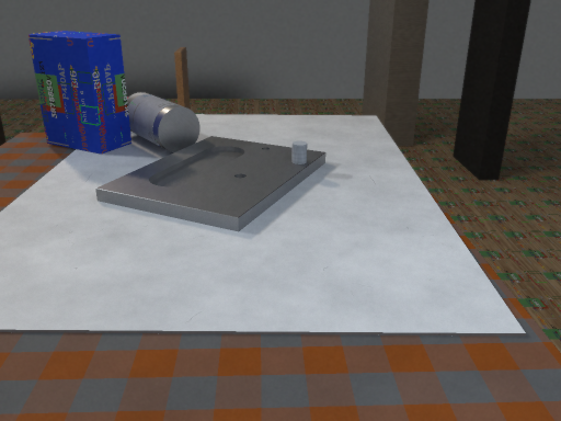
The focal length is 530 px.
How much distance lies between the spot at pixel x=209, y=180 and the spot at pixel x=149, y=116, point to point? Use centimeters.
18 centimeters
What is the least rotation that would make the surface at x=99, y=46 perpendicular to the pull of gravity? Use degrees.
90°
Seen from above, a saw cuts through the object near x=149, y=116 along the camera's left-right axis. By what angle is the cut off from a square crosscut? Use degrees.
38°
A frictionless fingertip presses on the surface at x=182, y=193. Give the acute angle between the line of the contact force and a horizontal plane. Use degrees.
90°
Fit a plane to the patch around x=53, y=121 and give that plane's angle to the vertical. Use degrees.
0°
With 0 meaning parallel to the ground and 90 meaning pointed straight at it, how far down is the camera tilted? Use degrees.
23°
